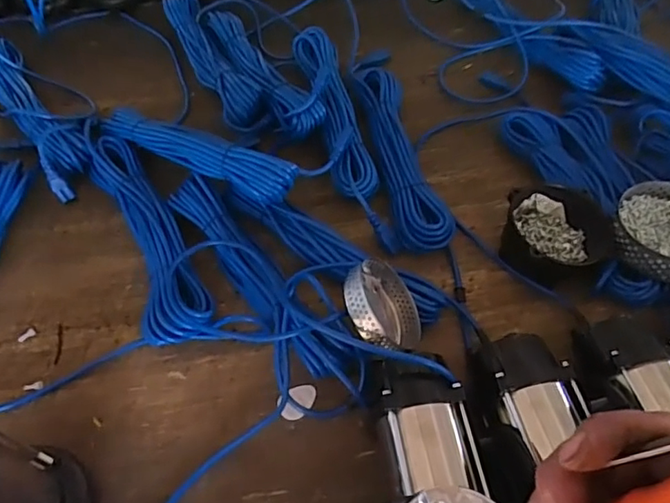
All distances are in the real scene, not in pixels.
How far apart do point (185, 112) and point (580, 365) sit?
0.70 m

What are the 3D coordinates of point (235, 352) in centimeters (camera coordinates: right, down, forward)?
(-12.2, 12.3, 65.7)

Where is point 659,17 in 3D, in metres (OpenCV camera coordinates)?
(0.655, -0.471, 1.079)

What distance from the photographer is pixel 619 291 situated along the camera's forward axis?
67.4 cm

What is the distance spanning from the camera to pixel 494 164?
0.82 meters

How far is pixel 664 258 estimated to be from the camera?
0.63 meters

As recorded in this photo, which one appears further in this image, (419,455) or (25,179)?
(25,179)

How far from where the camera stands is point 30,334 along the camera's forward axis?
667mm

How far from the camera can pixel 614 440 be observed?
7.57 inches

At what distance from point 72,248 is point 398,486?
536mm

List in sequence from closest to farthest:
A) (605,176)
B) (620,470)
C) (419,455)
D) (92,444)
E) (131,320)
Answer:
(620,470) < (419,455) < (92,444) < (131,320) < (605,176)

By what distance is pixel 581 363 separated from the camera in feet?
1.99

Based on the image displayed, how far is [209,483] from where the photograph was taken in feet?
1.88

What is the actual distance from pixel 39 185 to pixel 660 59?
3.151 feet

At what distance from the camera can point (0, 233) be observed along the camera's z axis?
29.12 inches

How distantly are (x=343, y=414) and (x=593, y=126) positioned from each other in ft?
1.88

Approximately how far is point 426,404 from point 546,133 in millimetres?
486

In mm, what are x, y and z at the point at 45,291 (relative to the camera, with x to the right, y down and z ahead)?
(-382, 53, 706)

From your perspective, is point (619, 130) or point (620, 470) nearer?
point (620, 470)

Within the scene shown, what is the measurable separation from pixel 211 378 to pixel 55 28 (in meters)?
0.73

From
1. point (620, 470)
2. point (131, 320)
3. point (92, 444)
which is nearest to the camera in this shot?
point (620, 470)

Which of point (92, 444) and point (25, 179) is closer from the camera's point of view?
point (92, 444)

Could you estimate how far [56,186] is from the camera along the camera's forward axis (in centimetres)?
76.5
